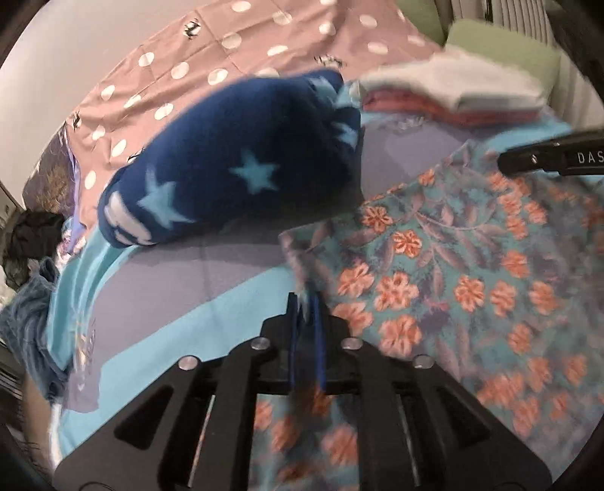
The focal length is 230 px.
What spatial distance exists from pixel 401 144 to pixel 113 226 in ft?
1.147

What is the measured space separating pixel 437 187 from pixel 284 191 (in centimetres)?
10.7

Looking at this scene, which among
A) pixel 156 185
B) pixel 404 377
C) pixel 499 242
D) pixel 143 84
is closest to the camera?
pixel 404 377

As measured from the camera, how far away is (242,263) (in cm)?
15.7

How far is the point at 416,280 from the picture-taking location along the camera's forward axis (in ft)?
0.354

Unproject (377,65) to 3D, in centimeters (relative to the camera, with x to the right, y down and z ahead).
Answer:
(21.8, -50.2, 50.7)

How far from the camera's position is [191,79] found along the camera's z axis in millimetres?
558

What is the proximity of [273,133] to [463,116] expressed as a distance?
20.0 cm

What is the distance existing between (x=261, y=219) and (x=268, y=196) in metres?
0.025

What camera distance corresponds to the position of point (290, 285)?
134mm

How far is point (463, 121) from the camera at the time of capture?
0.575 feet

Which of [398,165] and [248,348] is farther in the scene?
[398,165]

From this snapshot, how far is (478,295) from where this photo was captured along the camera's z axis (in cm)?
9.3

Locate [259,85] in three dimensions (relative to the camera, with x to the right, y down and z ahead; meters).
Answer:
(-0.026, -0.093, 0.116)

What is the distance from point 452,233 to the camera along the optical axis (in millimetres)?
115

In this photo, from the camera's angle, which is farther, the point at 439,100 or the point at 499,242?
the point at 439,100

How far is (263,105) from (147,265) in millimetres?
194

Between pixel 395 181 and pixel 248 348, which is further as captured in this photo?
pixel 395 181

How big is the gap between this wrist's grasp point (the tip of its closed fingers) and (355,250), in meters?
0.041

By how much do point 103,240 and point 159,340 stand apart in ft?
1.264

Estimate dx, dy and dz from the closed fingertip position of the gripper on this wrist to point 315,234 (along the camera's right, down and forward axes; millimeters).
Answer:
(8, -38, 9)

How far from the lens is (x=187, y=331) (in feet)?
0.451

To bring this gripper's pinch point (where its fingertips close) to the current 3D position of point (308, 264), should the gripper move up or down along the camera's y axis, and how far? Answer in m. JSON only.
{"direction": "up", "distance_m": 0.021}

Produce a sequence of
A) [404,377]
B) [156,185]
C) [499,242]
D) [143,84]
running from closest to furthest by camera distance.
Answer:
1. [404,377]
2. [499,242]
3. [156,185]
4. [143,84]

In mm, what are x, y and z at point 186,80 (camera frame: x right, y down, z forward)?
(-380, -523, 559)

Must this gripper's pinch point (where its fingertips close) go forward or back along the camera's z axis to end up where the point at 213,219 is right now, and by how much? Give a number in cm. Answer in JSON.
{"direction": "forward", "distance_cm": 4.9}

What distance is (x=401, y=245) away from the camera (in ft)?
0.399
